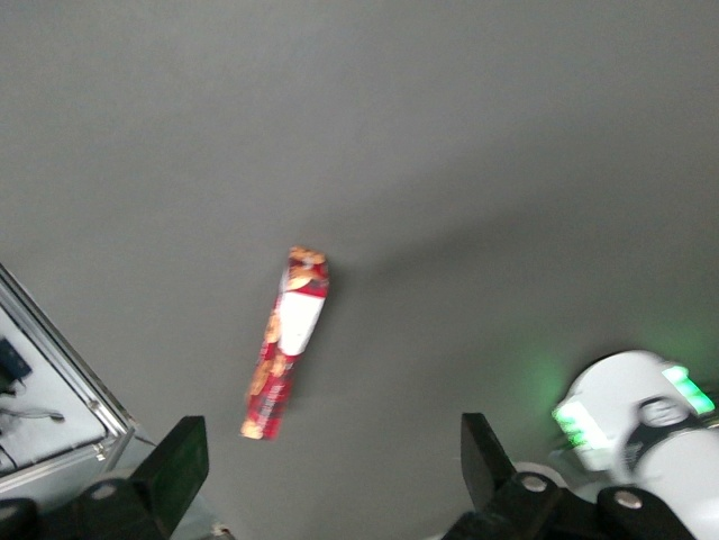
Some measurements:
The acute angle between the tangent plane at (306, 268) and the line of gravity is 2 deg.
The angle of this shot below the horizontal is 66 deg.
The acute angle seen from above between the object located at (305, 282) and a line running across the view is 70 deg.
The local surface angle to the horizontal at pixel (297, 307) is 7 deg.
